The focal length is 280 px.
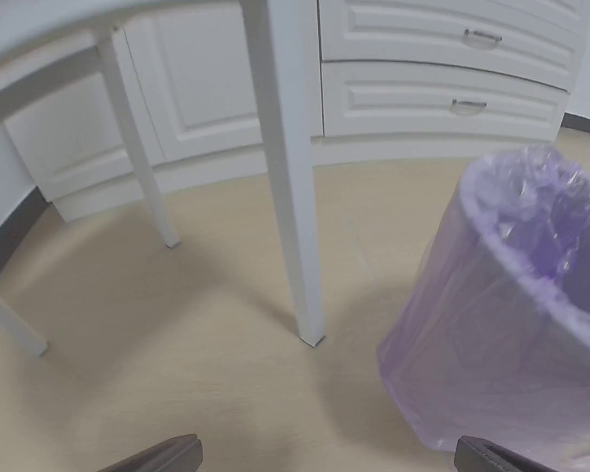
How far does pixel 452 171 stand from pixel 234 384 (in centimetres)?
74.6

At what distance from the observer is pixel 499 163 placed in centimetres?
18.5

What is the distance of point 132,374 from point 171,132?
55.2 cm

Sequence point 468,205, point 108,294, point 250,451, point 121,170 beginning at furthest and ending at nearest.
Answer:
1. point 121,170
2. point 108,294
3. point 250,451
4. point 468,205

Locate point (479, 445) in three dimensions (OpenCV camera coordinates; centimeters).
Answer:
(6.1, 6.7, 6.3)

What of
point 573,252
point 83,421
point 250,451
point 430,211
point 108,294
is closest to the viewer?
point 573,252

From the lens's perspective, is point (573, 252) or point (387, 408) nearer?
point (573, 252)

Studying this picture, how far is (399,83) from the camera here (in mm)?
644

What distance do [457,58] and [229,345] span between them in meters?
0.805

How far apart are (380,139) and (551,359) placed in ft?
2.440

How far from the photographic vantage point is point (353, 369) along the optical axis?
31.3 centimetres

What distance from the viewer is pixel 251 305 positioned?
41.5 cm

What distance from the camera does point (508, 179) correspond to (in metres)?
0.184

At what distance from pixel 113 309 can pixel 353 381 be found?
1.395 feet

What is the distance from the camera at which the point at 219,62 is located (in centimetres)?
58.6

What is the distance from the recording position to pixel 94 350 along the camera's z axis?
1.244ft

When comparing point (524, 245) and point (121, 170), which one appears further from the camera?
point (121, 170)

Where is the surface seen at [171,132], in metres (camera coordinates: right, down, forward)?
(-0.298, -0.259, 0.664)

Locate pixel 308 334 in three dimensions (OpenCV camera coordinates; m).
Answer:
(0.016, 0.121, 0.334)

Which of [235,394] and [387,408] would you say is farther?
[235,394]

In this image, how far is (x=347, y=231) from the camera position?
1.754ft

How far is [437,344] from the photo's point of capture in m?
0.149

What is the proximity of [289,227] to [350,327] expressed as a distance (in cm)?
19.6
